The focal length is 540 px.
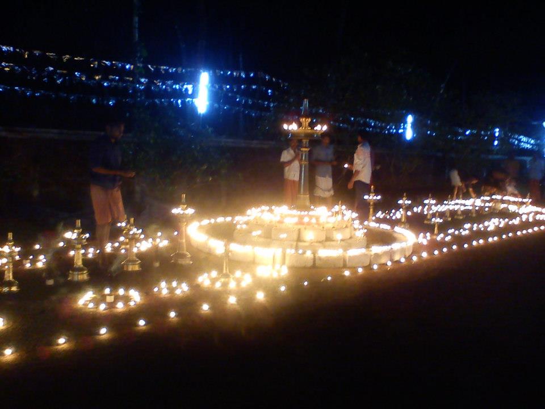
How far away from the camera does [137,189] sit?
1312cm

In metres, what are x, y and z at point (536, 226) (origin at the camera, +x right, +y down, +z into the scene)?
(6.34, 0.52, 12.88)

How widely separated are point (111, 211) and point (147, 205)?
167 inches

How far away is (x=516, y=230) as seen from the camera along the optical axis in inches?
475

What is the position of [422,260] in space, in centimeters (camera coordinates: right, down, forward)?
(241, 90, 866)

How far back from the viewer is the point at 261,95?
627 inches

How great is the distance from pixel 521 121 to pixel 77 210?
23.5 m

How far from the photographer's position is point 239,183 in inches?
647

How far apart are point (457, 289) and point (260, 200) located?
32.9ft

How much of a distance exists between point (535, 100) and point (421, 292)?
31.9 metres

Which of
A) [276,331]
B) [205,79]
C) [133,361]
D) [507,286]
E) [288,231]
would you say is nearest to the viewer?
[133,361]

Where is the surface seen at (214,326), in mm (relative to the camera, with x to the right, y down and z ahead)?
(-583, 1220, 5383)

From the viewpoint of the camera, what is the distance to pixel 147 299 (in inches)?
245

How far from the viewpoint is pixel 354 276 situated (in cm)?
747

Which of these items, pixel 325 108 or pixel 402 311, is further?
pixel 325 108

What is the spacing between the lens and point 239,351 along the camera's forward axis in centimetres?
475

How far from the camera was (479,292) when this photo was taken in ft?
22.4

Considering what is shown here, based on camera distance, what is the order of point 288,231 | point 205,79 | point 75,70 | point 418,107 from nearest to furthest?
point 288,231, point 75,70, point 205,79, point 418,107

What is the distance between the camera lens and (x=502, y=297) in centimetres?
660

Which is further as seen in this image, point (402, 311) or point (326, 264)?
point (326, 264)

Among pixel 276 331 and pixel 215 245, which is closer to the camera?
pixel 276 331

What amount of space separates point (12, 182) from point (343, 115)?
975cm

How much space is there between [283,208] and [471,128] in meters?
16.2
